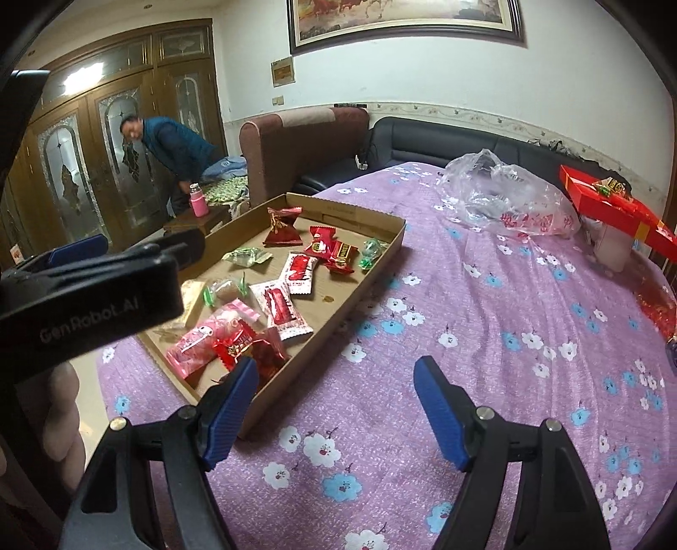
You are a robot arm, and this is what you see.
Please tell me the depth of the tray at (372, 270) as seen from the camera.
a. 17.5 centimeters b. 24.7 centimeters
b
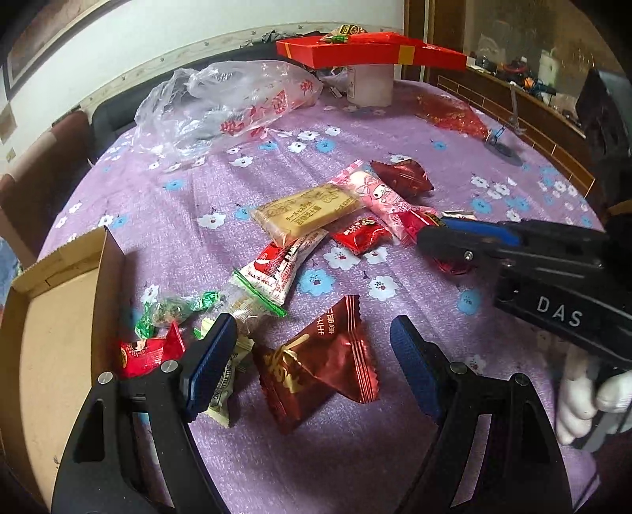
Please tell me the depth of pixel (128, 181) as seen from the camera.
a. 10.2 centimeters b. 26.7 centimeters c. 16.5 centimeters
b
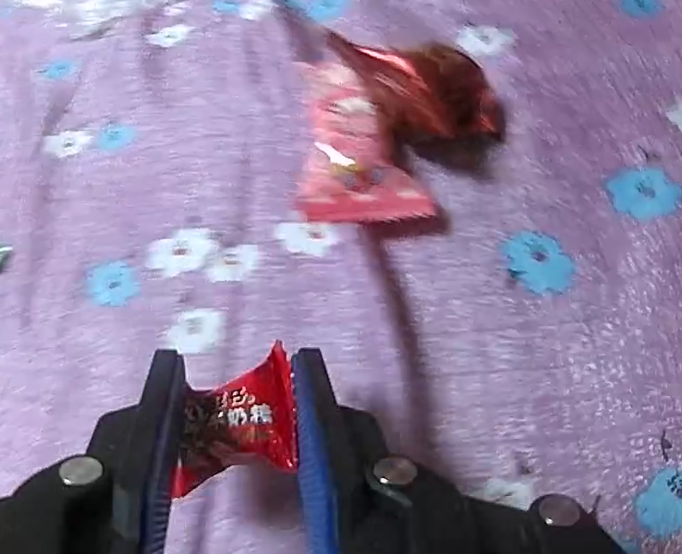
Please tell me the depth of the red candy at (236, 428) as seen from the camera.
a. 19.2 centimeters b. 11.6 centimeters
b
